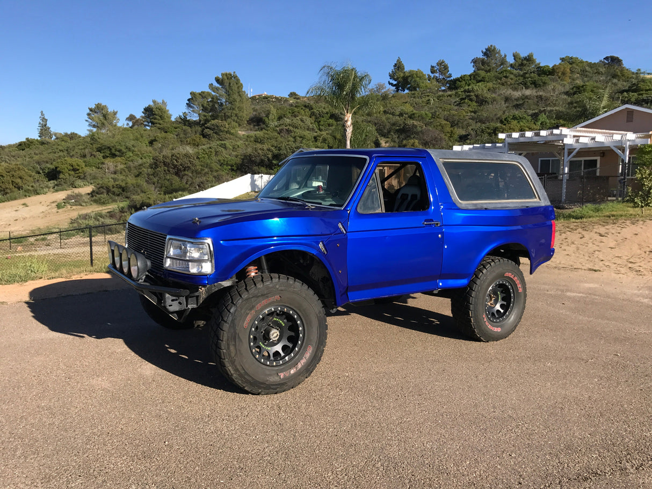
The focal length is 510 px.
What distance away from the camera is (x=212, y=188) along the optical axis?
95.0ft

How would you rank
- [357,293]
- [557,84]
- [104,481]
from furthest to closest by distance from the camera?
[557,84] > [357,293] > [104,481]

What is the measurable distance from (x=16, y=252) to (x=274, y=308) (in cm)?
1567

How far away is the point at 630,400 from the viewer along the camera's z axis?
14.3 ft

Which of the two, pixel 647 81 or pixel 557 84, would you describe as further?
pixel 557 84

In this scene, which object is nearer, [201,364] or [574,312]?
[201,364]

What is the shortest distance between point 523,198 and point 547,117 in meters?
48.0

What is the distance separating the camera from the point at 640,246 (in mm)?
12500

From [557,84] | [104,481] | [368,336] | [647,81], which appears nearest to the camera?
[104,481]

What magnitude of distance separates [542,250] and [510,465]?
3.50 metres

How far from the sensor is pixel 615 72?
2756 inches

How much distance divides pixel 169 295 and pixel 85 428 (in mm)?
1131

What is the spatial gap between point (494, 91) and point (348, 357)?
67172 mm

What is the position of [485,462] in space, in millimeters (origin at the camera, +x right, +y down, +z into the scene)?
(1054, 1439, 3393)

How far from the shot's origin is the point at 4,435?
364cm

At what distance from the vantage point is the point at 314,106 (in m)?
63.6

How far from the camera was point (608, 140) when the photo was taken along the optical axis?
2036 centimetres

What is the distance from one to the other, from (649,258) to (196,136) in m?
52.1

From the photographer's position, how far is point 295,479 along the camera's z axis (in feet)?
10.5

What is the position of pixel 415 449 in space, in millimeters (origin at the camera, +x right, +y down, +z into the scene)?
(620, 1410, 3543)

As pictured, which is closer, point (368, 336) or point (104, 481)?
point (104, 481)

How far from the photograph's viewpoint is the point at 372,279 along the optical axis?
16.1ft

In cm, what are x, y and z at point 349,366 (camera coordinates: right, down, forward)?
(23, 120, 505)
